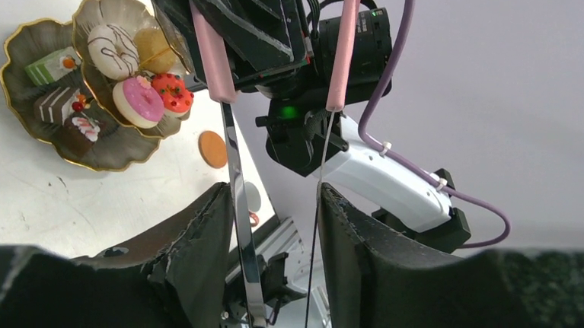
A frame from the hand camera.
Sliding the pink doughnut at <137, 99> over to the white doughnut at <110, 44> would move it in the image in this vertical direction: up.
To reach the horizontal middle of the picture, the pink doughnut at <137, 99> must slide right.
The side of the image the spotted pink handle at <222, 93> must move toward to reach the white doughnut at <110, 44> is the left.
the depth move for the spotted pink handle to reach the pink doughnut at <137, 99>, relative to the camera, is farther
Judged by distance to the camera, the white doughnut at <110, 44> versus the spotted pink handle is farther.
